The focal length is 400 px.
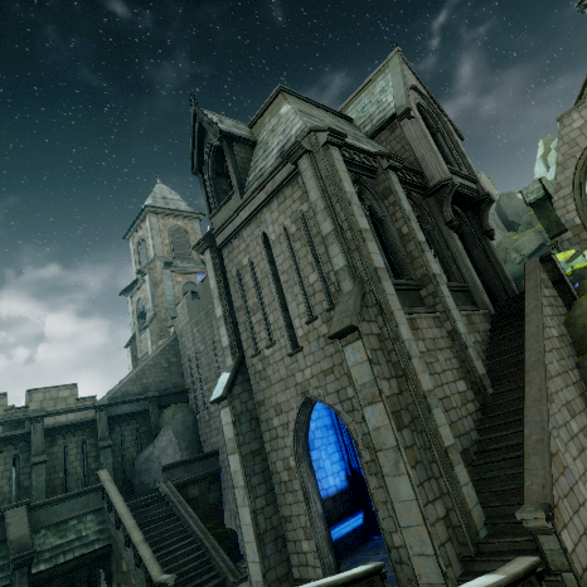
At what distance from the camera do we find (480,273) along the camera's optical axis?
754 inches

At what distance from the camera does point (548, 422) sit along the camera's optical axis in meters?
9.07

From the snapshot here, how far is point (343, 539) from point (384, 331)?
28.9ft

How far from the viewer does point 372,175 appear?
14.8 metres

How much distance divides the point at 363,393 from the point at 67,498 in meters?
15.2

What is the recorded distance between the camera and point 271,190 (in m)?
14.5

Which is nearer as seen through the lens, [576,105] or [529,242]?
[576,105]

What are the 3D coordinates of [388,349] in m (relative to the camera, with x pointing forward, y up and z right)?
(10.55, -1.40, 2.50)

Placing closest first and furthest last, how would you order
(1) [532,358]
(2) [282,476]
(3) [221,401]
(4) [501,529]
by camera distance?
(4) [501,529] → (1) [532,358] → (2) [282,476] → (3) [221,401]

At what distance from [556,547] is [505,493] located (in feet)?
6.69

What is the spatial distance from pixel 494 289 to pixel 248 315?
443 inches

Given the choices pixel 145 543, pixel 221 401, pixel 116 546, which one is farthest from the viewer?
pixel 116 546

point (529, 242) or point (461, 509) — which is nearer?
point (461, 509)

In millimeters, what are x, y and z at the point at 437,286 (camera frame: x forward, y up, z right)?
(13173, 287, 4831)

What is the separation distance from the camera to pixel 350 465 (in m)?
16.7

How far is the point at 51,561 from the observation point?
16749 mm

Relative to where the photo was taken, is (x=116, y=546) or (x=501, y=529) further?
(x=116, y=546)

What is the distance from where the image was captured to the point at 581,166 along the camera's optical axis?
19713mm

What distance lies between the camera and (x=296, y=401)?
45.0 feet

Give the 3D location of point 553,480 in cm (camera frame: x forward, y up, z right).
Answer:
(814, -367, 520)

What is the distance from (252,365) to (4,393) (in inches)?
547

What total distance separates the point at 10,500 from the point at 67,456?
103 inches

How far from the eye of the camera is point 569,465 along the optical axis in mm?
8839
